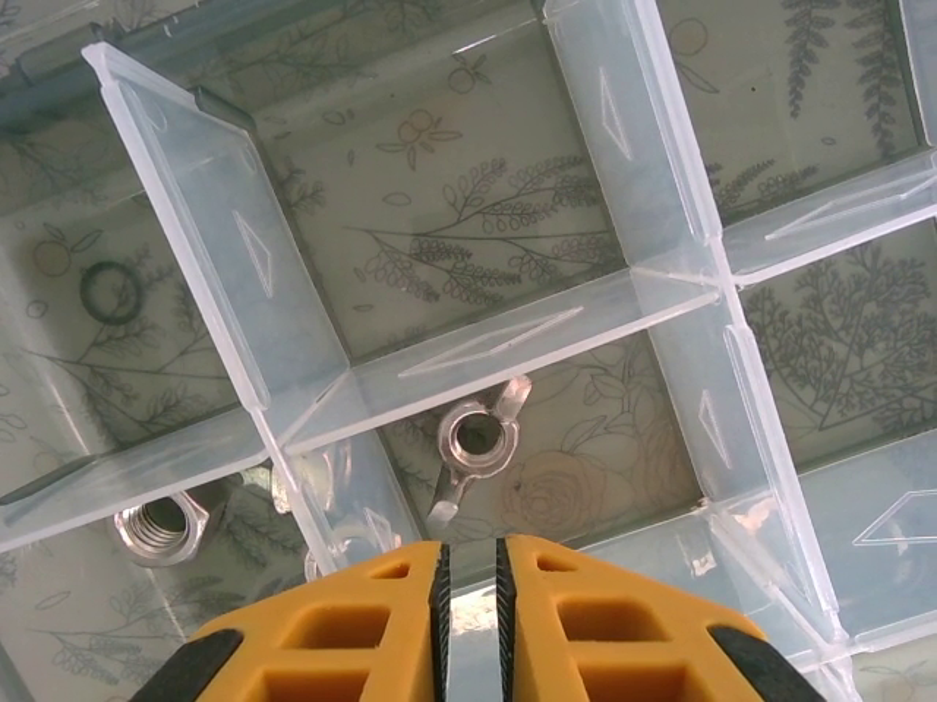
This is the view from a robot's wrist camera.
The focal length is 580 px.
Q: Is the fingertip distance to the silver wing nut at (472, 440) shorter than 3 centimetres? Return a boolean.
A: false
